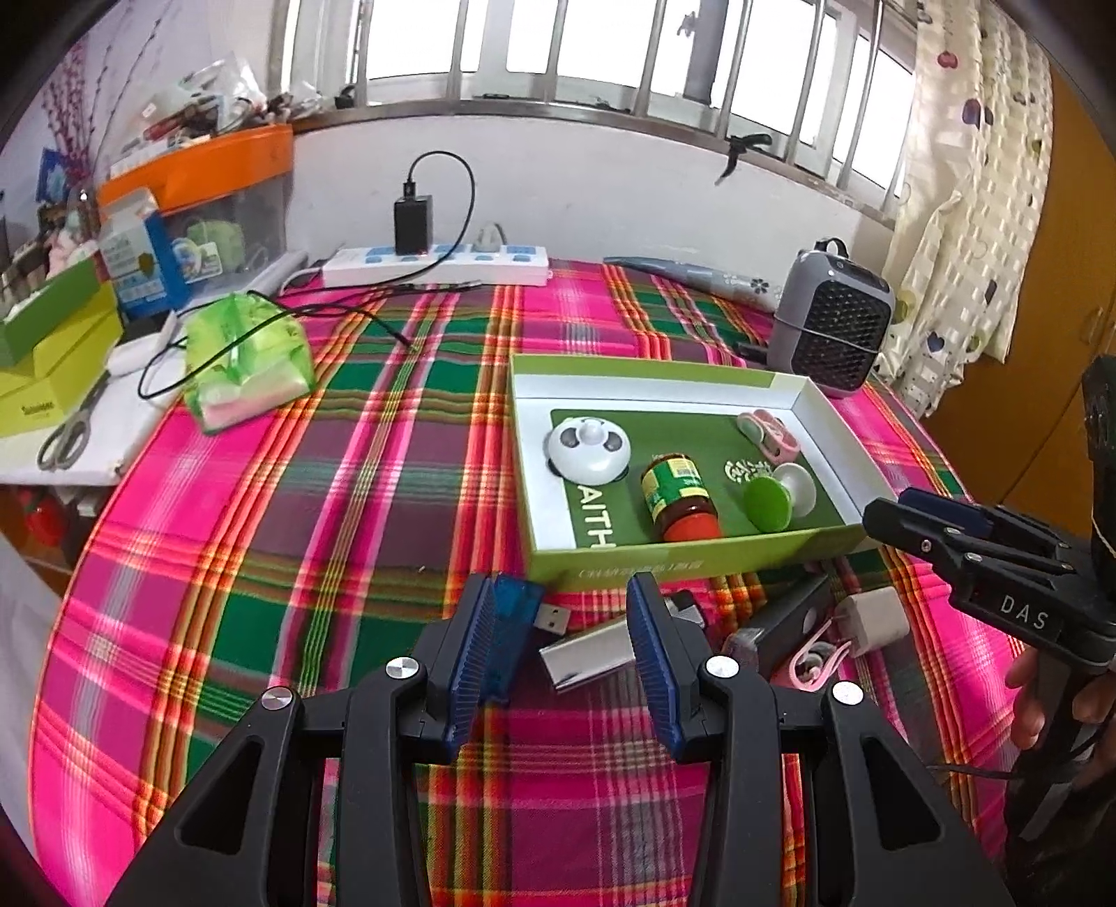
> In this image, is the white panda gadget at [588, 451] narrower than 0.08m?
Yes.
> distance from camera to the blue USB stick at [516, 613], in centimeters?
16.6cm.
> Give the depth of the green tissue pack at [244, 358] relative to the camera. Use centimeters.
22.2cm.
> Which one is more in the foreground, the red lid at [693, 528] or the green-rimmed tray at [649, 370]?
The red lid.
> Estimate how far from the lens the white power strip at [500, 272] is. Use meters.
0.416m.
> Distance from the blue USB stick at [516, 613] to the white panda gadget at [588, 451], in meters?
0.099m.
